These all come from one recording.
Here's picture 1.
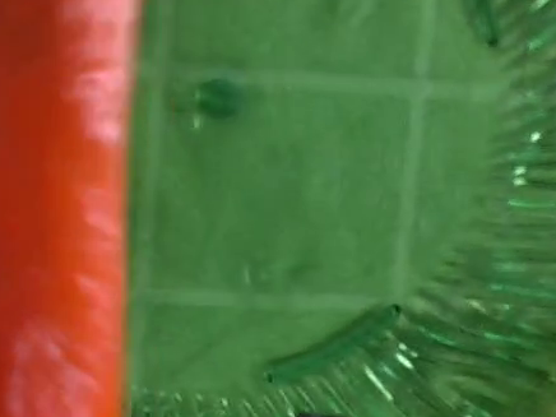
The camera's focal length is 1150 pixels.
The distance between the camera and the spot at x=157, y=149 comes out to 19.1 centimeters.
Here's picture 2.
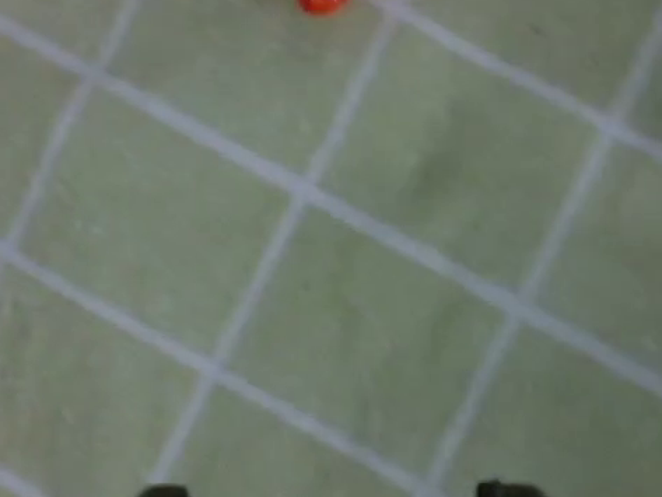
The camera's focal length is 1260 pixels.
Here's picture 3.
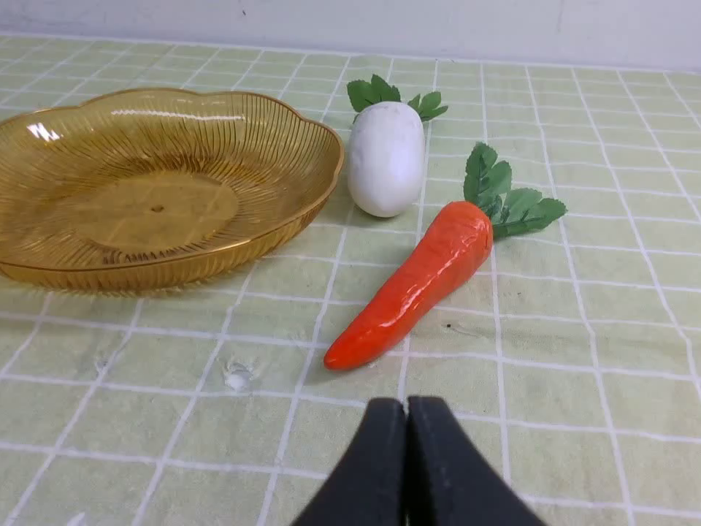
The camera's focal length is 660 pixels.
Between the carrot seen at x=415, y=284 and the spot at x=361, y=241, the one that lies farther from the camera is the spot at x=361, y=241.
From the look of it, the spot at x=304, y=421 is 31.2 centimeters from the camera.
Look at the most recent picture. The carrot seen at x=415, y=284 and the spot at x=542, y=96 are 39.4 centimeters apart.
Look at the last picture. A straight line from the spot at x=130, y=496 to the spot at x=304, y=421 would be 8.0 centimeters long.
